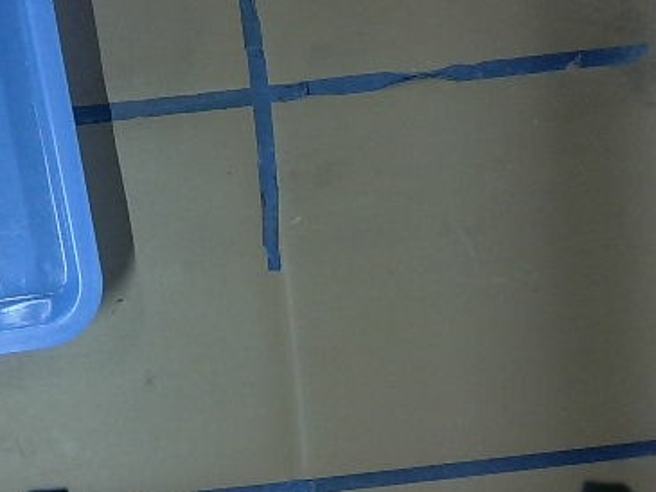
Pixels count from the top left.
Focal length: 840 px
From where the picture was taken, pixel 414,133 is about 48.0 cm away.
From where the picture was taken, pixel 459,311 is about 50.6 cm away.
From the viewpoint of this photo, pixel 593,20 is 47.7 cm away.
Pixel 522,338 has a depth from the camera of 51.4 cm.
